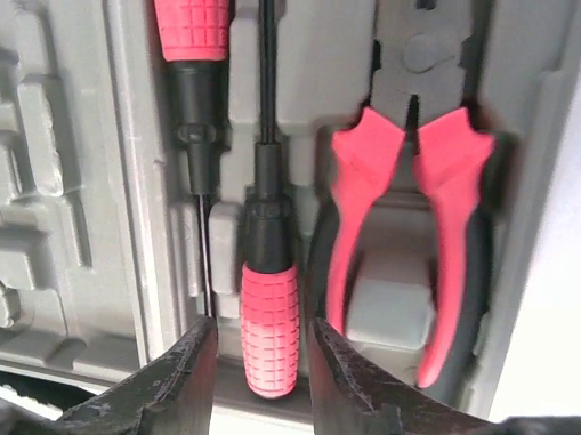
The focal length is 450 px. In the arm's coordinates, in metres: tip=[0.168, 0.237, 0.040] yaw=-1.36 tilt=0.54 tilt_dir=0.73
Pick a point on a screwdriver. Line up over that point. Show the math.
Screwdriver: at (193, 25)
Going straight down, the gripper lands at: (268, 312)
Offset right in the picture ≈ -0.024 m
Offset up in the picture ≈ 0.089 m
Picture right, in the arm's axes = (cos(yaw), sin(yaw)) = (cos(-1.36), sin(-1.36)) = (0.209, -0.978)
Picture up, in the arm's axes = (-sin(yaw), cos(yaw)) = (0.978, 0.209)
Move = offset right × picture right + offset up × picture up = -0.024 × (0.209, -0.978) + 0.089 × (0.978, 0.209) = (0.082, 0.042) m
Target = tip + move = (0.168, 0.237) + (0.082, 0.042) = (0.250, 0.279) m
Distance to move = √(0.082² + 0.042²) = 0.092 m
Already lined up (within 0.02 m)? 0.092 ≥ 0.02, so no
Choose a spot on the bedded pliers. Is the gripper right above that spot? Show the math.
Bedded pliers: at (419, 77)
Going straight down, the gripper lands at: (268, 312)
Offset right in the picture ≈ 0.040 m
Offset up in the picture ≈ 0.076 m
Picture right, in the arm's axes = (cos(yaw), sin(yaw)) = (cos(-1.36), sin(-1.36)) = (0.209, -0.978)
Picture up, in the arm's axes = (-sin(yaw), cos(yaw)) = (0.978, 0.209)
Move = offset right × picture right + offset up × picture up = 0.040 × (0.209, -0.978) + 0.076 × (0.978, 0.209) = (0.083, -0.023) m
Target = tip + move = (0.168, 0.237) + (0.083, -0.023) = (0.251, 0.214) m
Distance to move = √(0.083² + (-0.023)²) = 0.086 m
Lined up (within 0.02 m)? 0.086 ≥ 0.02, so no
